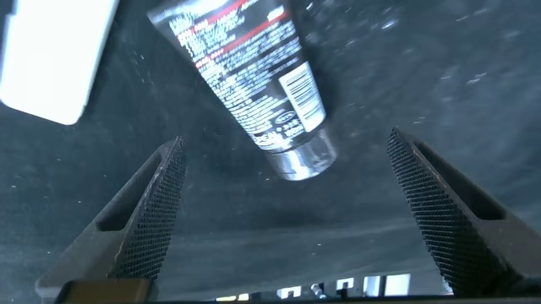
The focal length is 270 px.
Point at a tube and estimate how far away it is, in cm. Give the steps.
Location: (233, 35)
Edges: (222, 103), (299, 39)
Span in pixels = √((299 - 222)² + (103 - 39)²) = 100 px
Real span ≈ 5.6 cm
Distance from the camera = focal length × real span / span in pixels = 270 × 5.6 / 100 = 15.1 cm
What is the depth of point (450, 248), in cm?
8.2
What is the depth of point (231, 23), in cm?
14.6
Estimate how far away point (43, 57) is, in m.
0.14
